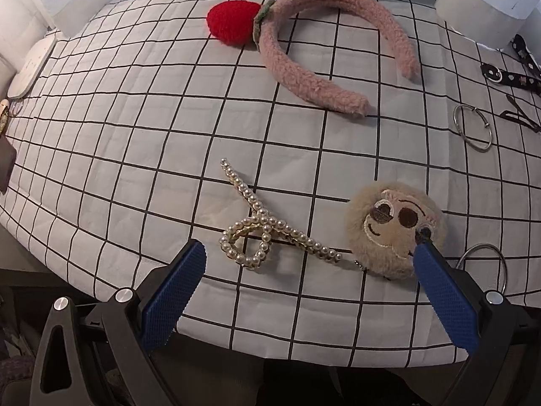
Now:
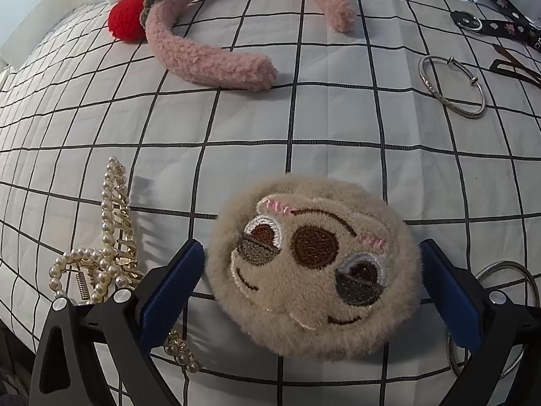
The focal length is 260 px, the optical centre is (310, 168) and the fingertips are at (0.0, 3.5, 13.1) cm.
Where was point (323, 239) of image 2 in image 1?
[412, 214]
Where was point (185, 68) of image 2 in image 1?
[305, 91]
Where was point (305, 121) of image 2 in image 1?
[386, 144]
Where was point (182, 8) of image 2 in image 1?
[281, 25]
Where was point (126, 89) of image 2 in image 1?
[239, 91]
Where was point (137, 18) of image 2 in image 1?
[247, 31]
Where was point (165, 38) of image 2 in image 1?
[286, 62]
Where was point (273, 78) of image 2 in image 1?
[367, 111]
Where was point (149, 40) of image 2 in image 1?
[267, 57]
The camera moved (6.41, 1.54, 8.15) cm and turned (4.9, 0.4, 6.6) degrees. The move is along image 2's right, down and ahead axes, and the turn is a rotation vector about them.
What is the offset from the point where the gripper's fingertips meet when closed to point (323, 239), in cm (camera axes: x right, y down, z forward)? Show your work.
In image 1: (412, 214)
Lens distortion: too large to triangulate
Depth by eye ≈ 7.5 cm
Right of the camera = (x - centre x) × depth / focal length = (323 - 310) × 7.5 / 260 = 0.4 cm
Down from the camera = (y - centre y) × depth / focal length = (239 - 168) × 7.5 / 260 = 2.0 cm
Offset = (right, down, depth) - fingertips = (0.4, 2.0, 7.5) - (0.0, 3.5, 13.1) = (0.4, -1.5, -5.6) cm
Would closing now pinch that exact spot? no
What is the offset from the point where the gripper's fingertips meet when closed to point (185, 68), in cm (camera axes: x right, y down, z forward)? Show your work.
In image 1: (305, 91)
Lens distortion: too large to triangulate
Depth by eye ≈ 13.6 cm
Right of the camera ≈ -7.6 cm
Down from the camera ≈ -6.1 cm
Offset = (right, down, depth) - fingertips = (-7.6, -6.1, 13.6) - (0.0, 3.5, 13.1) = (-7.6, -9.6, 0.5) cm
Would closing now pinch that exact spot? no
